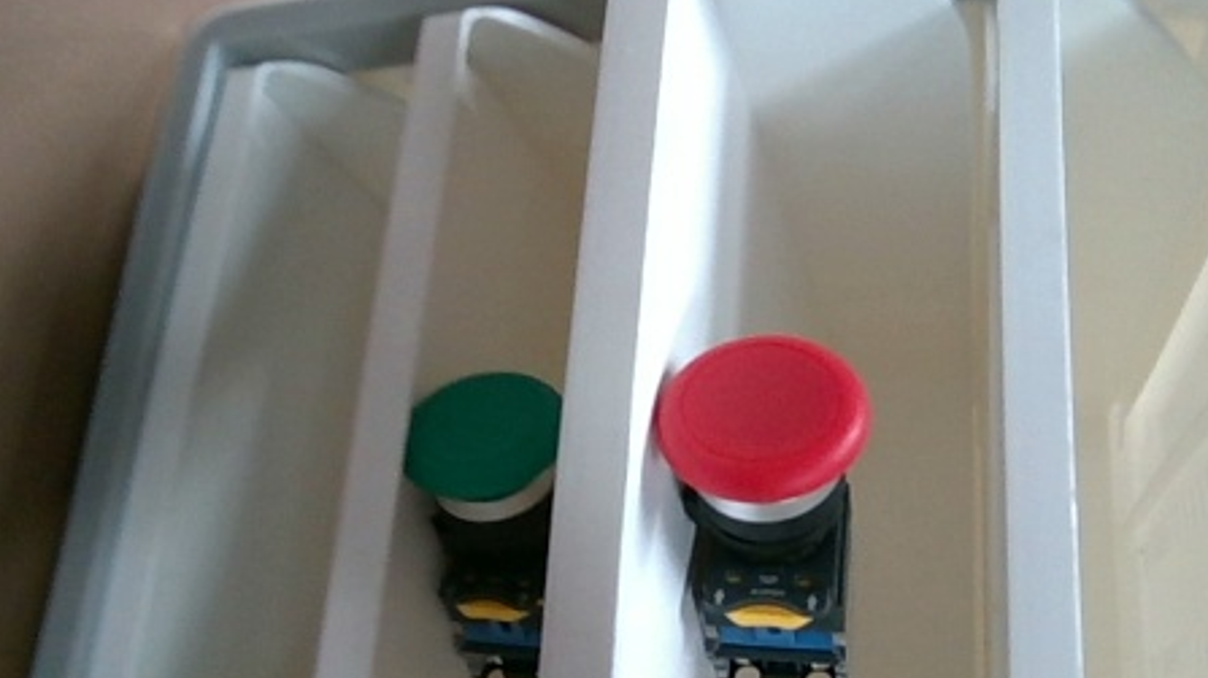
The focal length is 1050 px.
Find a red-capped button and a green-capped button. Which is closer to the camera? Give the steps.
Red-capped button: at (766, 420), depth ≈ 17.3 cm
Green-capped button: at (482, 436), depth ≈ 22.9 cm
Compare the depths: 17.3 < 22.9
Closer to the camera: red-capped button
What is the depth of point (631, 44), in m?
0.182
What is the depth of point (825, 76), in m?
0.250
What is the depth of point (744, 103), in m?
0.249
